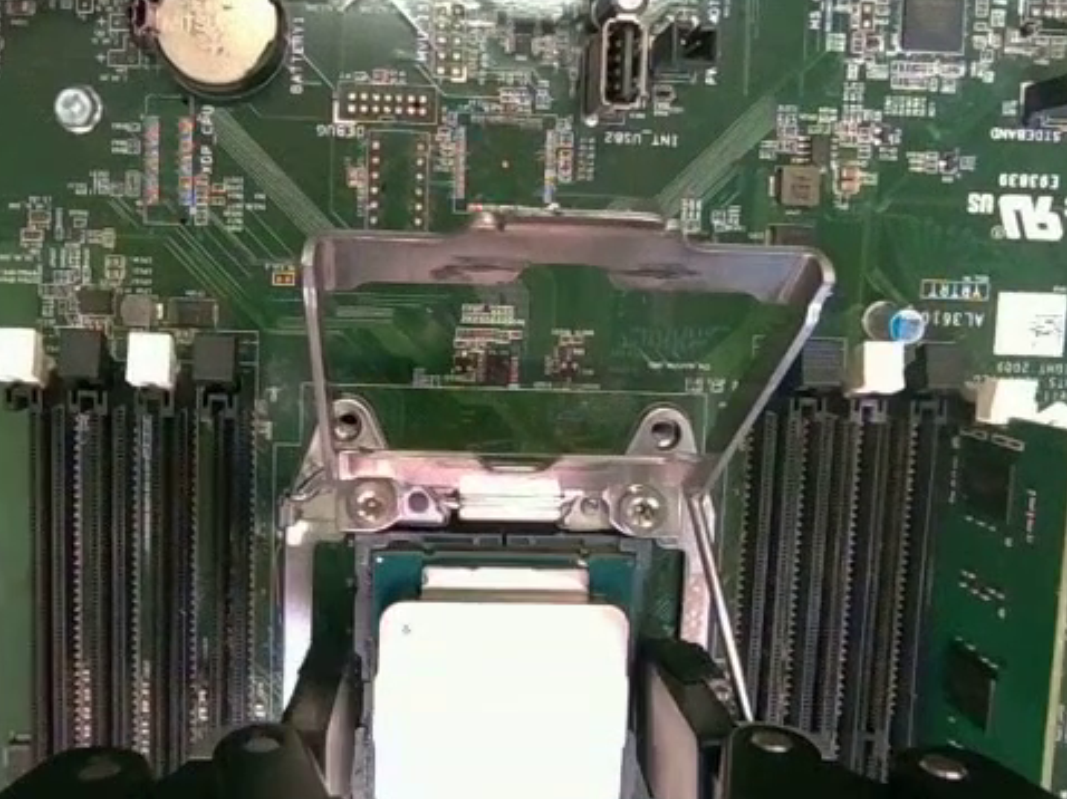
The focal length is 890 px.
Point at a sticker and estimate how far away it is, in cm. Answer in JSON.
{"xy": [1030, 318], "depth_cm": 16.1}
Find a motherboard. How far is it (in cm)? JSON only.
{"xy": [449, 45], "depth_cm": 15.3}
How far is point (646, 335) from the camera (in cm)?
15.8
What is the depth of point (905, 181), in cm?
15.8
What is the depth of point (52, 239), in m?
0.152
